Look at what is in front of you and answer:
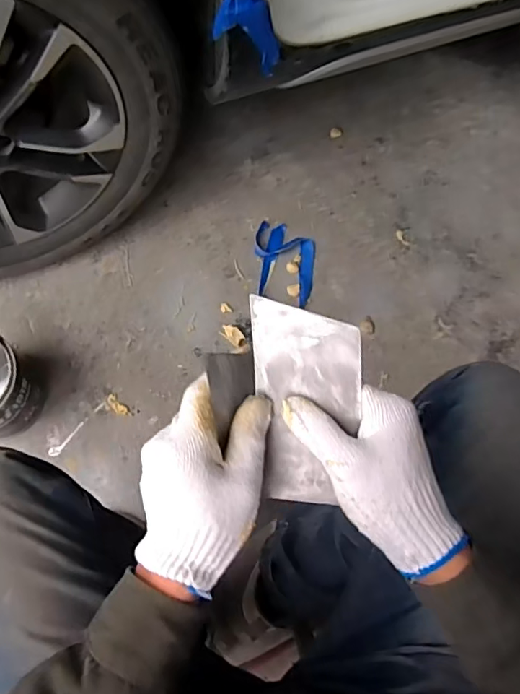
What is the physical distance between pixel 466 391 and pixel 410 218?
589 mm

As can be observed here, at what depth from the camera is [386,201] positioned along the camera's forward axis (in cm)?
103.2

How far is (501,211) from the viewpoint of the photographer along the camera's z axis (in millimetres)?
1054

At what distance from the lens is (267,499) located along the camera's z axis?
1.235 feet

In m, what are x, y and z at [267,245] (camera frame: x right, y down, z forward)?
(0.008, -0.189, 0.977)

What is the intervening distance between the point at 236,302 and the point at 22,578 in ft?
2.038

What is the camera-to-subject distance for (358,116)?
3.589ft

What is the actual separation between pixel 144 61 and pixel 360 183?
548 mm

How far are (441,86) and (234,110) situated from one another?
1.449 feet

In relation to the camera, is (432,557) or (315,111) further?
(315,111)

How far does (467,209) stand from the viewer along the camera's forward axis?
1049mm

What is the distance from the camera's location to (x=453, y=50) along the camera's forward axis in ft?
3.713

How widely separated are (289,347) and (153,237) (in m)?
0.680

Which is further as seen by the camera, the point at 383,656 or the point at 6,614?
the point at 383,656

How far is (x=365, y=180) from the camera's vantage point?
3.420 ft

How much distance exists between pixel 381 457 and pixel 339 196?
31.56 inches

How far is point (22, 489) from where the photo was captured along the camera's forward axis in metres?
0.430

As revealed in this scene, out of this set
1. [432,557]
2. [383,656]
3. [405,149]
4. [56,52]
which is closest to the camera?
[432,557]

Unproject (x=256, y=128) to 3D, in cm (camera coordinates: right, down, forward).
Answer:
(-1.3, -44.2, 105.8)

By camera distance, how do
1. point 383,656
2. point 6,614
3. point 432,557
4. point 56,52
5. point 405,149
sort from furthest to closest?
point 405,149, point 56,52, point 383,656, point 6,614, point 432,557

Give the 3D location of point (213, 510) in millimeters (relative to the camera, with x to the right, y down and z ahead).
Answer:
(-30, 100, 310)

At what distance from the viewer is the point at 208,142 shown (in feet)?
3.332

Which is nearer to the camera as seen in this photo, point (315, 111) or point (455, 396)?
point (455, 396)
